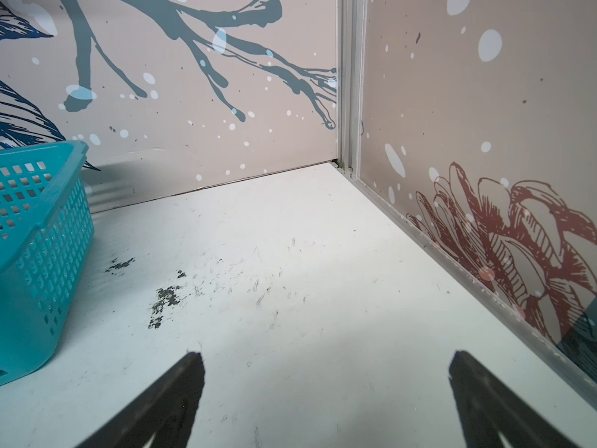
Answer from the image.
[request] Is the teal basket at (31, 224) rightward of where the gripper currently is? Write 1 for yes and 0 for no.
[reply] 0
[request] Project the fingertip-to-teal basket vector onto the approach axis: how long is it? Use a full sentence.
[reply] Depth-wise, along the approach, the teal basket lies in front of the fingers by 9.2 centimetres.
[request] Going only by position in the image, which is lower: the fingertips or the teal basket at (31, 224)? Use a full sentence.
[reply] In the image, the fingertips appear lower than the teal basket at (31, 224).
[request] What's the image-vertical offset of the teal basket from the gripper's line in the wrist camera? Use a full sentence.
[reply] On the wrist cam picture, the teal basket is away from where the fingers aim, vertically, by 0.7 centimetres up.
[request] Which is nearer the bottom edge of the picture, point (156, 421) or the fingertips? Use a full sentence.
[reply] Point (156, 421) is closer to the bottom edge than the fingertips.
